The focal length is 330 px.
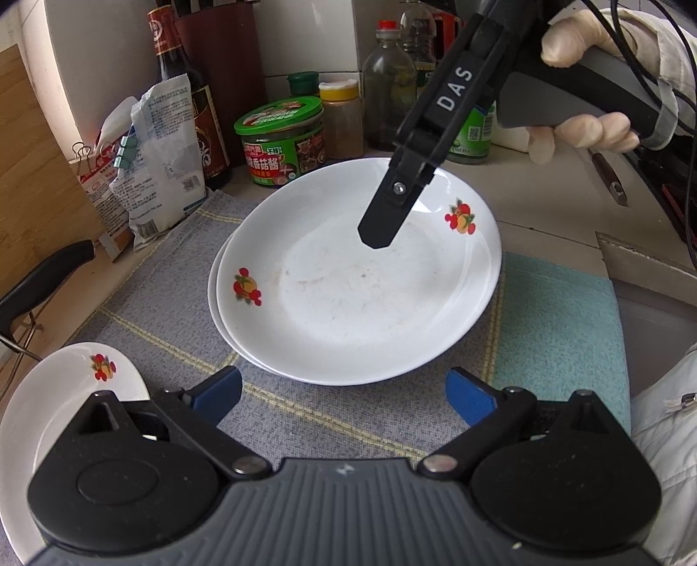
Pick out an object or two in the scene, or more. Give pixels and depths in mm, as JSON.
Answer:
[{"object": "grey cloth", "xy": [153, 314], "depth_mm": 234}]

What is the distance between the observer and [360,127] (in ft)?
1.190

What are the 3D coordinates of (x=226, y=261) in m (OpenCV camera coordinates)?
(-0.072, -0.019, 0.189)

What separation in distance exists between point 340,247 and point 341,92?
227mm

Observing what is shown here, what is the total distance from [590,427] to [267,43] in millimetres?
509

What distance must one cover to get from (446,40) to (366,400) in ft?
1.668

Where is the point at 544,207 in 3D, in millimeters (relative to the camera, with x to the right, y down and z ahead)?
(213, -90, 292)

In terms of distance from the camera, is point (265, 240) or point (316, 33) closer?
point (265, 240)

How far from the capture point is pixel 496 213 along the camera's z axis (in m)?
0.287

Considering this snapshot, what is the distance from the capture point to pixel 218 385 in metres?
0.113

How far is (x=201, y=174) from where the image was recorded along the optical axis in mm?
309

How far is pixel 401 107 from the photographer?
355mm

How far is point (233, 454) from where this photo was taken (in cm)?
6.1

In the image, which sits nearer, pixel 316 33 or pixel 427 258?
pixel 427 258

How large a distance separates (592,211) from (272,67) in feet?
1.513

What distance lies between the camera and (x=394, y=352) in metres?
0.158

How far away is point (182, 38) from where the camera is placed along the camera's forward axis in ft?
0.822

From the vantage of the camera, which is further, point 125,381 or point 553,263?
point 553,263
